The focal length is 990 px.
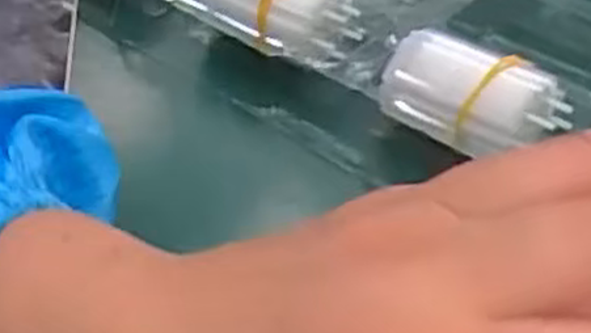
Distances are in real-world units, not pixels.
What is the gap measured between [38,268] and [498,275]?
0.109 meters

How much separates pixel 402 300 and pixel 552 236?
0.031 m

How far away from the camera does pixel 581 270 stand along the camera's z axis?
0.186 metres

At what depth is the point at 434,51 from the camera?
15.05 inches

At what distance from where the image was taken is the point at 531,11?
18.04 inches

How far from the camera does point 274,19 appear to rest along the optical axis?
1.349 feet

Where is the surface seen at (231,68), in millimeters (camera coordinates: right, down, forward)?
(-28, -42, 428)

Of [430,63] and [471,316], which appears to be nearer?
[471,316]

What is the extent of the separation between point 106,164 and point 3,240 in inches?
2.85

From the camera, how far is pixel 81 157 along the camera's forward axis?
0.301 meters

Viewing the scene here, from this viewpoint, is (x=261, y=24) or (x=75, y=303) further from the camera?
(x=261, y=24)

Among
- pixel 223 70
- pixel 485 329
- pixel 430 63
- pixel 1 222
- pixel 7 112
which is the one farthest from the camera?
pixel 223 70

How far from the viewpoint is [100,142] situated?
309mm

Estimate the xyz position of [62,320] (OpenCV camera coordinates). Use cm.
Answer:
(-5.2, 3.4, 21.7)

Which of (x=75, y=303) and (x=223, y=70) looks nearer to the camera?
(x=75, y=303)

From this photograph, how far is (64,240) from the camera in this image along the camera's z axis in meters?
0.241

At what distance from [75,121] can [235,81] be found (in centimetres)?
12.7

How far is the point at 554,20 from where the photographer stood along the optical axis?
1.509 feet

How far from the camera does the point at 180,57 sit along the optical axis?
0.436 meters

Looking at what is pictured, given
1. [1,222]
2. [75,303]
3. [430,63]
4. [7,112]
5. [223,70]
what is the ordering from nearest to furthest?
[75,303]
[1,222]
[7,112]
[430,63]
[223,70]

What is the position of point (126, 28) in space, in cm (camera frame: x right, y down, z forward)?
(-7.7, -6.3, 44.7)
